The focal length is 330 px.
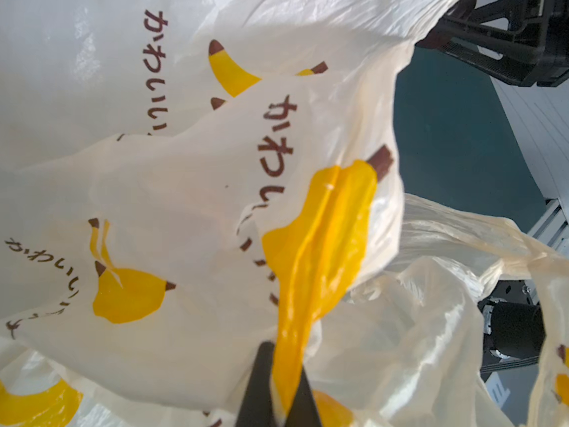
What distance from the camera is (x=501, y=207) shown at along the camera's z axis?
1.766ft

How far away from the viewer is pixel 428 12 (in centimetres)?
13.0

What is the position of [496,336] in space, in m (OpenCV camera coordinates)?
(0.271, 0.144, 0.452)

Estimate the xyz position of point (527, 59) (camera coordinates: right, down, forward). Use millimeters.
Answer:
(159, -95, 214)

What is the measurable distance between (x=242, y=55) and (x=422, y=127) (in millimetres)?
384

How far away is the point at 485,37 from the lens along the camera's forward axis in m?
0.225

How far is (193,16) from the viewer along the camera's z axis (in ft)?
0.468

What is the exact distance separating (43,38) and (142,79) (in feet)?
0.137

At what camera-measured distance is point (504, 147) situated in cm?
56.8

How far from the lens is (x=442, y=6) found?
130 millimetres

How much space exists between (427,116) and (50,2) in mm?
462

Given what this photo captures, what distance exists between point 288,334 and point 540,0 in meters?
0.252

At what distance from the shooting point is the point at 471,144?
0.521 metres

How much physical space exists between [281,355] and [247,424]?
0.014 metres

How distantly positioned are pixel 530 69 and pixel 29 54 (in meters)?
0.292

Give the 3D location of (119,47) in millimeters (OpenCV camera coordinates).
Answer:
(-76, -72, 146)

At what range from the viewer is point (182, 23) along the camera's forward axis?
0.472 feet

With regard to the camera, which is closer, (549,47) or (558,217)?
(549,47)

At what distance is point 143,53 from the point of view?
0.487 ft

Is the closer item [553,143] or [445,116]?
[445,116]

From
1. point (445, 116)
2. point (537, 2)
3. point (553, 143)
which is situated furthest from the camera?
point (553, 143)

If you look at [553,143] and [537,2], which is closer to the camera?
[537,2]

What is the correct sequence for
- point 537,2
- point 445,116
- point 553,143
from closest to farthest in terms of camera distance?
point 537,2 → point 445,116 → point 553,143
